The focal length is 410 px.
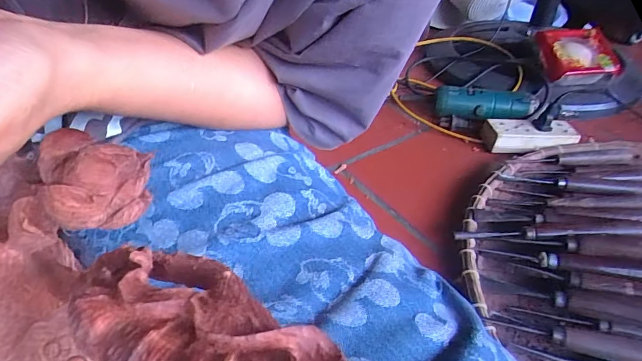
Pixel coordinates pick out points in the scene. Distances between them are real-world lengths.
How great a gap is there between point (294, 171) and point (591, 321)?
0.306 m

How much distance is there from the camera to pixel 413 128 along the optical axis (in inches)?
25.14

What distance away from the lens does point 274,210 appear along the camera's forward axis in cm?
26.2

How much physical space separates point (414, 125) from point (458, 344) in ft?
1.540

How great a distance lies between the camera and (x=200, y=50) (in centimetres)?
25.5

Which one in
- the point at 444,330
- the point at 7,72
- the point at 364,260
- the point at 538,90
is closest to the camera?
the point at 7,72

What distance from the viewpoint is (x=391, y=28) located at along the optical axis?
0.245 m

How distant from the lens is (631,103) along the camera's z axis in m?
0.640

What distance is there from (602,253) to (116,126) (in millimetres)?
453

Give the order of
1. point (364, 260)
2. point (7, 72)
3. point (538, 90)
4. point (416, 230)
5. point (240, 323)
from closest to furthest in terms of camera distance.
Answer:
point (240, 323), point (7, 72), point (364, 260), point (416, 230), point (538, 90)

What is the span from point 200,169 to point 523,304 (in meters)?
0.328

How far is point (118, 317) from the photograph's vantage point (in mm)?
101

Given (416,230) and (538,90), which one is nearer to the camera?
(416,230)

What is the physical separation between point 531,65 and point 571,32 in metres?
0.080

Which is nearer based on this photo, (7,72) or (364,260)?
(7,72)

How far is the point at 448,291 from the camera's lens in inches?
9.83

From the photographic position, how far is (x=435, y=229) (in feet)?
1.595

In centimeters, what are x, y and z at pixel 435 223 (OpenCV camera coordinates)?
(13.8, 5.1, 49.6)

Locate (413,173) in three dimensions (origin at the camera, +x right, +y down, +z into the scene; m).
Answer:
(0.135, -0.010, 0.602)

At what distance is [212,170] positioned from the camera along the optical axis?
27.8cm

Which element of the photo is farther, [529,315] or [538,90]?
[538,90]

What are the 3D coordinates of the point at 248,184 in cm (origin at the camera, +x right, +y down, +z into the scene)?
(-4.8, 0.3, 27.2)

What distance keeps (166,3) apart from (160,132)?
0.101 m
